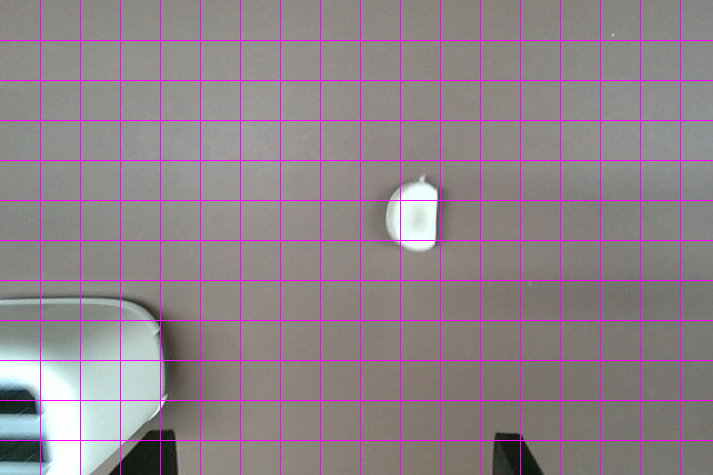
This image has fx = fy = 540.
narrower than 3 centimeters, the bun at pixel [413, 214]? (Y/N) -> N
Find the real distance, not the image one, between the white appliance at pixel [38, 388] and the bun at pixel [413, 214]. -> 34.9 centimeters
